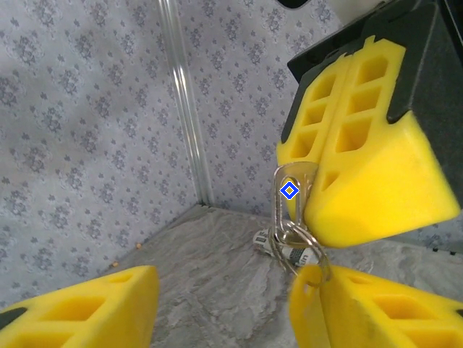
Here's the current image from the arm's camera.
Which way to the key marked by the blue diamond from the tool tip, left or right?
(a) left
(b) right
b

